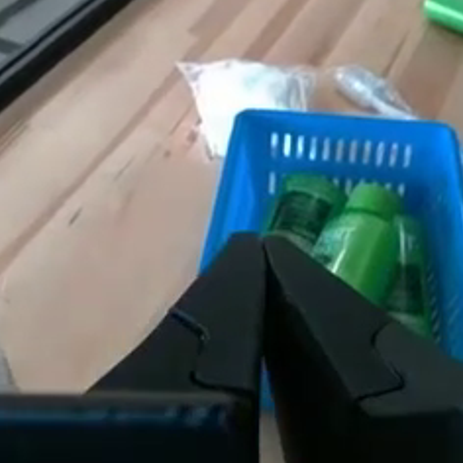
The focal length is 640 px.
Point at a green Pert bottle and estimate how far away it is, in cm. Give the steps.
Position in the image: (356, 248)
Endpoints: (339, 215), (398, 258)
Size in pixels = √((398 − 339)² + (258 − 215)²) = 73 px
Actual size ≈ 3.2 cm
Depth = focal length × actual size ÷ size in pixels = 640 × 3.2 ÷ 73 = 28.1 cm
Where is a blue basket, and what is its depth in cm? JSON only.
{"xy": [346, 148], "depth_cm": 33.9}
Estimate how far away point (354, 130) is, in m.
0.334
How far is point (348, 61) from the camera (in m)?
0.477
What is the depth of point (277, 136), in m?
0.342
